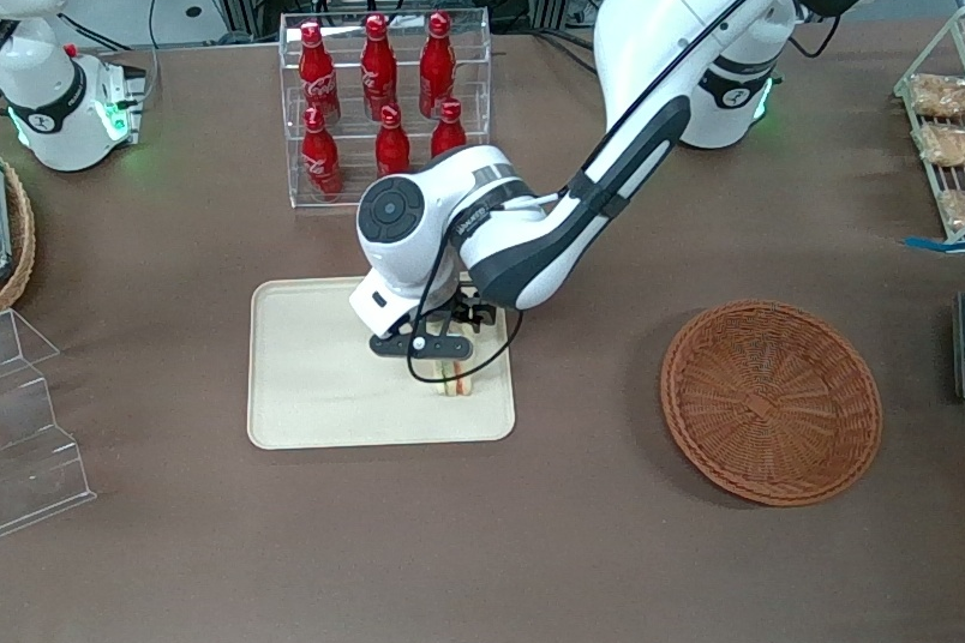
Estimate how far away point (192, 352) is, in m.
1.170
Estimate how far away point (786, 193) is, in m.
1.219
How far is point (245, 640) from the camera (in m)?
1.007
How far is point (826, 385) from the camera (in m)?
1.082
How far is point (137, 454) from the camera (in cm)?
111.4
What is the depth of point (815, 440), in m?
1.056
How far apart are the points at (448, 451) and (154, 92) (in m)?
0.801
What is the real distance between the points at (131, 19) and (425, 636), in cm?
204.6
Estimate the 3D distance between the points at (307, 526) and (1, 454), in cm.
44.7
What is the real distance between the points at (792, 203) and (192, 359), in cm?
94.1
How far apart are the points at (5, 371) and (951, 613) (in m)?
1.312
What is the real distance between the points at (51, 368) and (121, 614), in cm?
37.9
